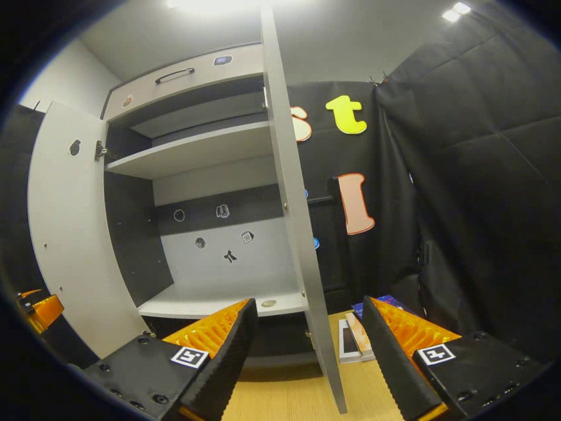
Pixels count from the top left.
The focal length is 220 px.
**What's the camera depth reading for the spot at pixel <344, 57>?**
1.012 m

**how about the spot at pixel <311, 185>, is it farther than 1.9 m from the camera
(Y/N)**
N

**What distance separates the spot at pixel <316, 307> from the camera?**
0.167 m

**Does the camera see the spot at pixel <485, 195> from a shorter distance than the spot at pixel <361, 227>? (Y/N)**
Y

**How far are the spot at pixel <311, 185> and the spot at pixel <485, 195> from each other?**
0.726 m

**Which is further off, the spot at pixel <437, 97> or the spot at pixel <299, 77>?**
The spot at pixel <299, 77>

